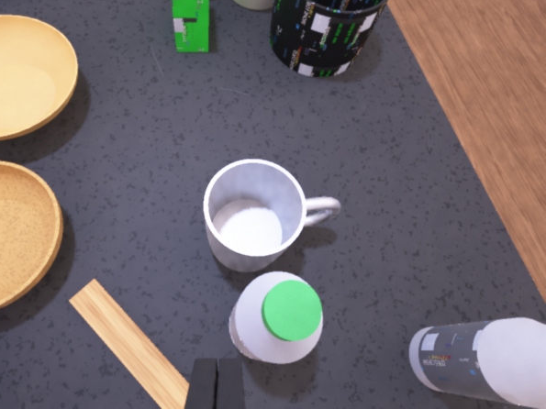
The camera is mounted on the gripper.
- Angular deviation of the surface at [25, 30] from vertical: 34 degrees
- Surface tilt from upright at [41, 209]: 54 degrees
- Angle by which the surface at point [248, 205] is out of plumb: 90 degrees
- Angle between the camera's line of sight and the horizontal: 67 degrees
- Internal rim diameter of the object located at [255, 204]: 2.7 in
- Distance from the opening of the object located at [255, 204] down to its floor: 2.7 in
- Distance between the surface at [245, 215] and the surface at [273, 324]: 6.0 in
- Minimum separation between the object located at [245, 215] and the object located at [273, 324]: 0.5 in
